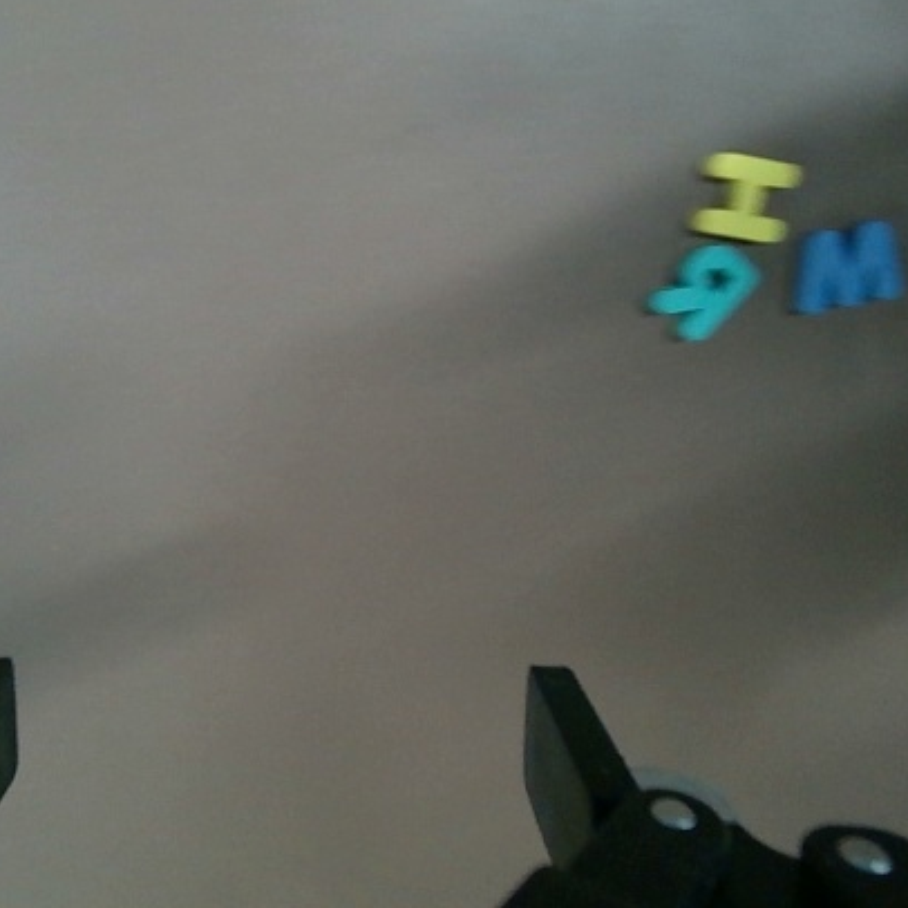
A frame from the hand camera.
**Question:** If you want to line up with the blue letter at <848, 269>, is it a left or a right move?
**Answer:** Right.

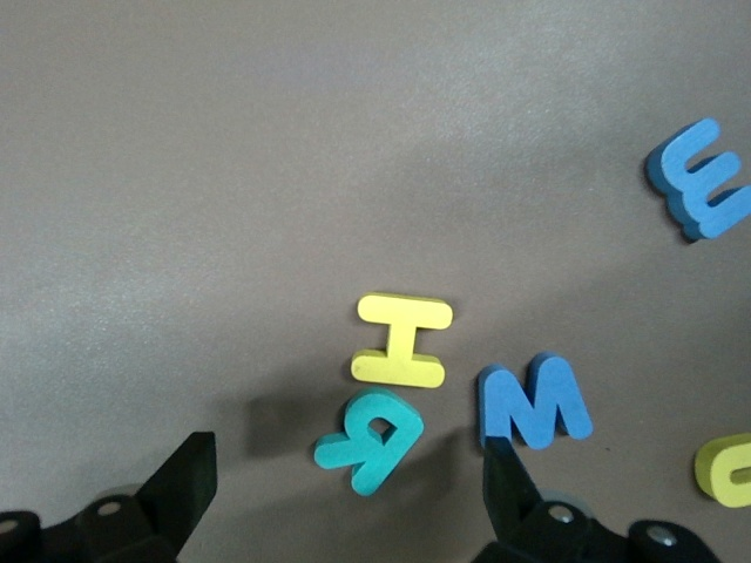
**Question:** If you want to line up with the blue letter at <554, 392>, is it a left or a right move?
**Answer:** Right.

